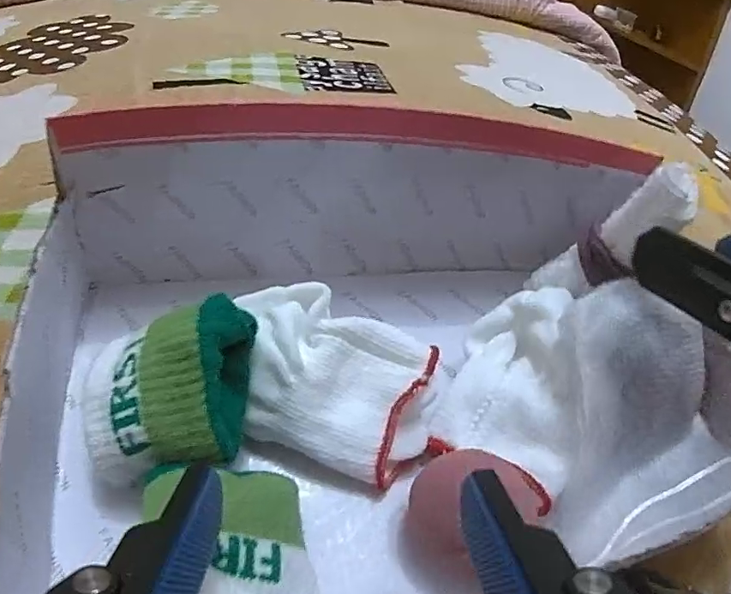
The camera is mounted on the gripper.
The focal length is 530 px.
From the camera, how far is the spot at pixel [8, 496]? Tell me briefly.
Its depth is about 0.117 m.

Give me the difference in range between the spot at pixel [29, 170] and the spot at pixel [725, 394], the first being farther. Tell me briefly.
It's 0.131 m farther away.

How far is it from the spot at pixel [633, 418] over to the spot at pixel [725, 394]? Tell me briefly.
Just about 0.060 m.

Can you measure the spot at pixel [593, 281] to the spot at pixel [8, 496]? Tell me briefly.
The distance is about 0.231 m.

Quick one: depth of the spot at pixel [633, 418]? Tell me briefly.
0.182 m from the camera.

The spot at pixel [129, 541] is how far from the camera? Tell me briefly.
Somewhere near 0.082 m.

